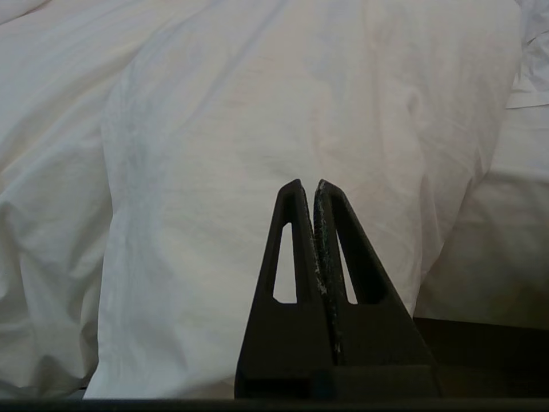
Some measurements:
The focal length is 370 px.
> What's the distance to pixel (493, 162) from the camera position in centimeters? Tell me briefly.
The depth of pixel (493, 162) is 33.9 cm.
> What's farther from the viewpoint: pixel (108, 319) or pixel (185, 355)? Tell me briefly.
Of pixel (108, 319) and pixel (185, 355), the more distant from the viewpoint is pixel (108, 319).
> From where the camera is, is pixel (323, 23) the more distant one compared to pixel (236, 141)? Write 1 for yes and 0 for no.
1
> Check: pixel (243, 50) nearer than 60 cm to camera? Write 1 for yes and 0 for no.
1
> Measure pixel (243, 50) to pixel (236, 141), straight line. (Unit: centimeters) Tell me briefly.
From pixel (243, 50) to pixel (236, 141) it is 10.1 cm.
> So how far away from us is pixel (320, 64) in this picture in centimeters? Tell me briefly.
Pixel (320, 64) sits 28.9 cm from the camera.
